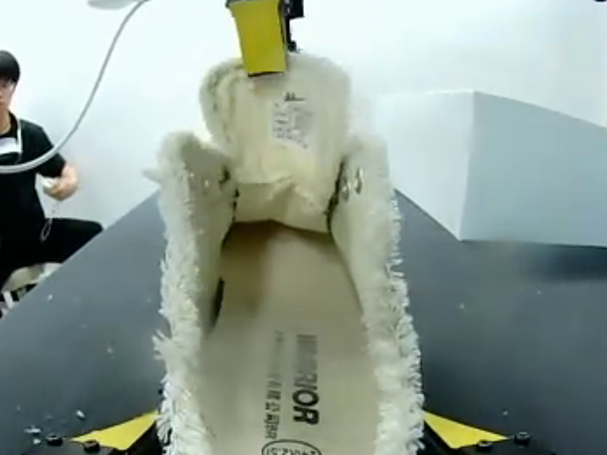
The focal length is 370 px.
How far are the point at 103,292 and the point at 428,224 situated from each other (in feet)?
1.03

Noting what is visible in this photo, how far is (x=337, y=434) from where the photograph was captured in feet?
0.32

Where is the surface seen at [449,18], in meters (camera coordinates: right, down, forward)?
(0.639, -0.961, 1.363)

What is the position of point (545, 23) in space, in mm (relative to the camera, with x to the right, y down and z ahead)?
(1170, -1070, 1321)

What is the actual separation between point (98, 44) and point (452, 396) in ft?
5.82

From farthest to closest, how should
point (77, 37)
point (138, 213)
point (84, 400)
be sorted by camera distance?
point (77, 37)
point (138, 213)
point (84, 400)

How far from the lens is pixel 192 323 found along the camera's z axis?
98 mm

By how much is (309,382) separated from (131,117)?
1.69 m

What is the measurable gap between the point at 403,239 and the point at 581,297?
0.17 metres

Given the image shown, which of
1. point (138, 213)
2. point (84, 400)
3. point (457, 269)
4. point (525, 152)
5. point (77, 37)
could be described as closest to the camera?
point (84, 400)

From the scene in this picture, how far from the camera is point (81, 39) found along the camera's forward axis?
1.29 m

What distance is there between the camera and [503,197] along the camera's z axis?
318 mm

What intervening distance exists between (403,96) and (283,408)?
1.511 feet

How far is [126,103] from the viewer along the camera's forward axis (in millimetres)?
1478

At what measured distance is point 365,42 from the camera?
1.43m

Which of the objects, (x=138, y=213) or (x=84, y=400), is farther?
(x=138, y=213)

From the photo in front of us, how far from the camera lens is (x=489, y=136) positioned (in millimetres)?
298

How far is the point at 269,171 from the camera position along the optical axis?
172 millimetres

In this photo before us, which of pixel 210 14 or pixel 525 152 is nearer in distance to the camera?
pixel 525 152

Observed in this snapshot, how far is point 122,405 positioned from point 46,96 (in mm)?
1830

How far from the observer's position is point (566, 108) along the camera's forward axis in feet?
4.74

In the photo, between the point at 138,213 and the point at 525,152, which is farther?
the point at 138,213

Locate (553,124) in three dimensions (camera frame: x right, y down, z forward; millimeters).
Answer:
(243, -112, 292)
